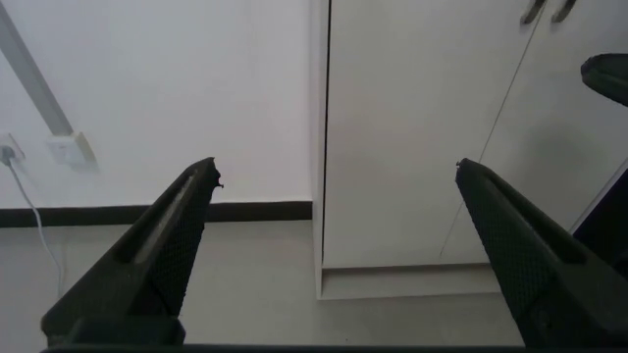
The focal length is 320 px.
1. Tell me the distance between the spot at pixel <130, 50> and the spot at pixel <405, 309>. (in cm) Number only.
78.1
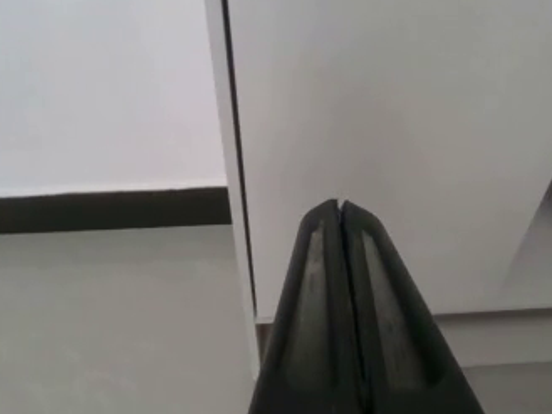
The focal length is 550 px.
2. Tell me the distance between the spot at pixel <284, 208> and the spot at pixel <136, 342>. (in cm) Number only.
33.8
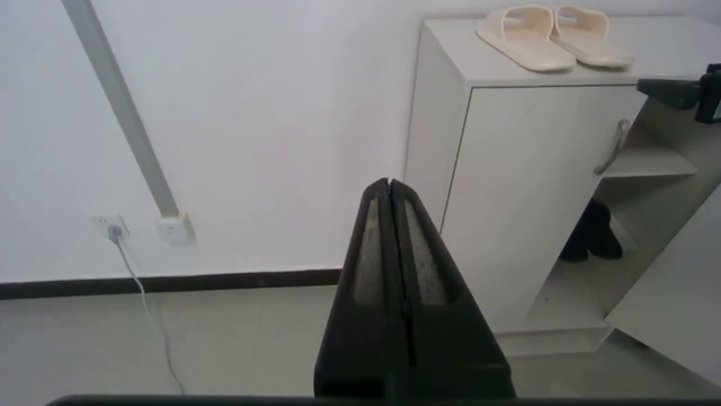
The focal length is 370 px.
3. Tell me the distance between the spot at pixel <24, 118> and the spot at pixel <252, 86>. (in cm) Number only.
43.0
